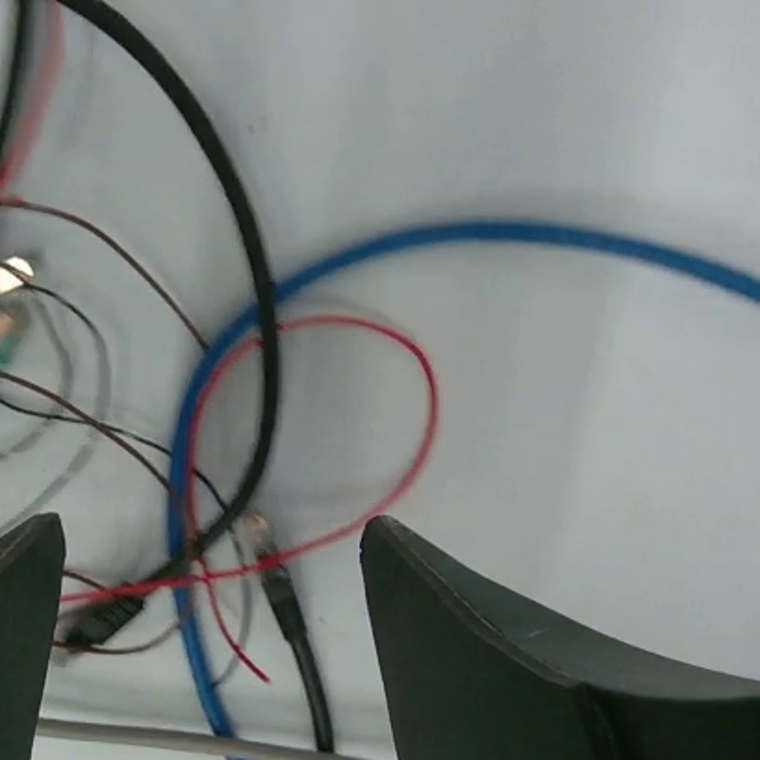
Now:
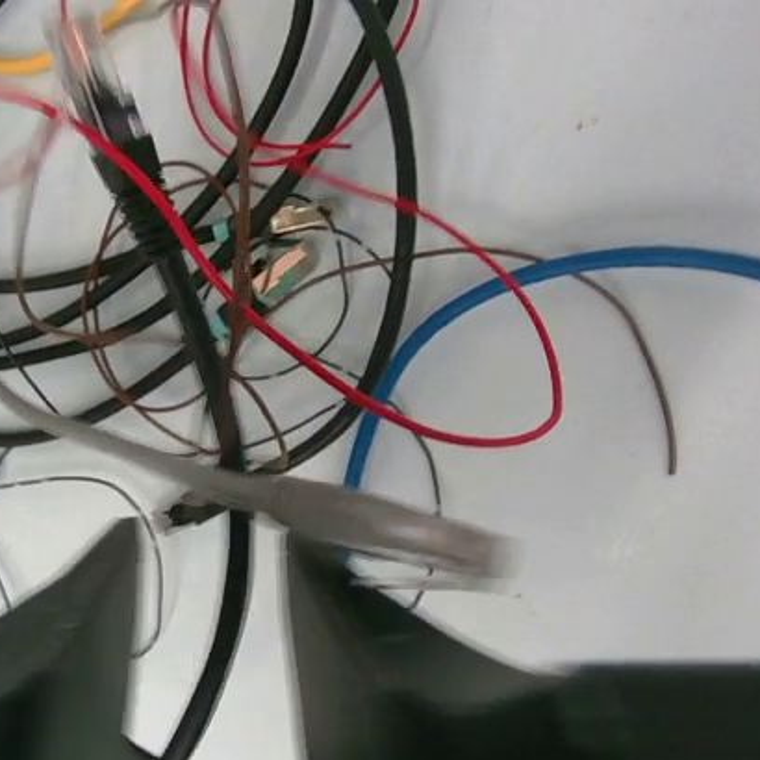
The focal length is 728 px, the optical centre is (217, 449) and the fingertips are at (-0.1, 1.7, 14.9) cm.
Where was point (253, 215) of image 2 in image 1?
out of view
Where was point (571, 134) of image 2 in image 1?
[247, 139]
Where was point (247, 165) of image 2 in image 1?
out of view
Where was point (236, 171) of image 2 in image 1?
out of view
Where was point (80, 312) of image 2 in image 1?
out of view
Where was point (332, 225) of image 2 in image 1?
[29, 283]
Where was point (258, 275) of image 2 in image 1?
out of view
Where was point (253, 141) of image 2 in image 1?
out of view
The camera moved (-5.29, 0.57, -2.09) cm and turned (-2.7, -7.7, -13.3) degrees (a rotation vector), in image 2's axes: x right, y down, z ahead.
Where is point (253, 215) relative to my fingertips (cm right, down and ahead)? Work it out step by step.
In image 1: out of view, so can't triangulate
Depth by eye ~ 24.6 cm
Right of the camera = (x - centre x) * depth / focal length = (253 - 217) * 24.6 / 728 = 1.2 cm
Down from the camera = (y - centre y) * depth / focal length = (215 - 449) * 24.6 / 728 = -7.9 cm
From the fingertips = (right, down, depth) - fingertips = (1.2, -7.9, 24.6) - (-0.1, 1.7, 14.9) = (1.3, -9.6, 9.7) cm
Between the fingers? no
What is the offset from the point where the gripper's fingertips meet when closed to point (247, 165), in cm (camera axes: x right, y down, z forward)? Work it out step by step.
In image 1: out of view, so can't triangulate
Depth by eye ~ 23.9 cm
Right of the camera = (x - centre x) * depth / focal length = (247 - 217) * 23.9 / 728 = 1.0 cm
Down from the camera = (y - centre y) * depth / focal length = (165 - 449) * 23.9 / 728 = -9.3 cm
From the fingertips = (right, down, depth) - fingertips = (1.0, -9.3, 23.9) - (-0.1, 1.7, 14.9) = (1.1, -11.0, 9.0) cm
Between the fingers? no
